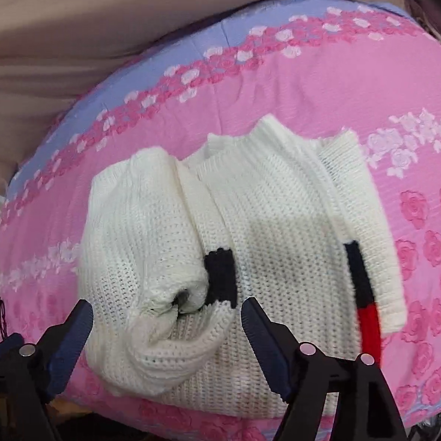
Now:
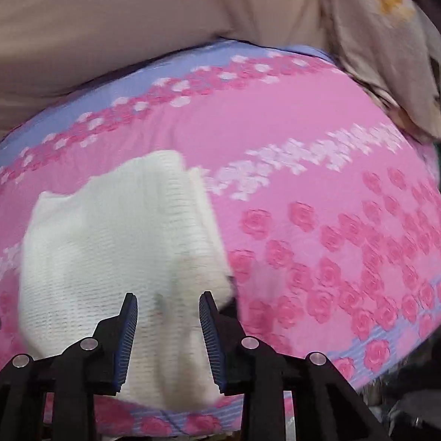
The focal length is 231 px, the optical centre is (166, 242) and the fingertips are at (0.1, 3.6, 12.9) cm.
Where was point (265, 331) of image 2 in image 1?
[419, 339]
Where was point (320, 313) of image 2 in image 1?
out of view
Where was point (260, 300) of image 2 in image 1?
[419, 302]
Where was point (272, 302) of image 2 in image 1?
[429, 305]
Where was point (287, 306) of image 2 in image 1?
[438, 311]
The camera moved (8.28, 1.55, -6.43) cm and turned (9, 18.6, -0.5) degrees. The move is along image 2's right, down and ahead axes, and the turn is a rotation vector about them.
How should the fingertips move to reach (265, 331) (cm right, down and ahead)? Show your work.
Same point in image 1: (419, 339)
Lens distortion: too large to triangulate
Depth ≈ 20.1 cm
Right of the camera ≈ 9.8 cm
Down from the camera ≈ 8.9 cm
Offset = (right, down, depth) - fingertips = (9.8, 8.9, 20.1) - (0.1, 3.6, 12.9) = (9.7, 5.3, 7.2) cm
Is that point where the fingertips would close? no
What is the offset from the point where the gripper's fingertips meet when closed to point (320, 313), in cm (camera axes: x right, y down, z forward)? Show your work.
Same point in image 1: out of view, so can't triangulate
Depth ≈ 19.0 cm
Right of the camera ≈ 15.8 cm
Down from the camera ≈ 7.3 cm
Offset = (right, down, depth) - fingertips = (15.8, 7.3, 19.0) - (0.1, 3.6, 12.9) = (15.7, 3.7, 6.1) cm
Is that point where the fingertips would close? no
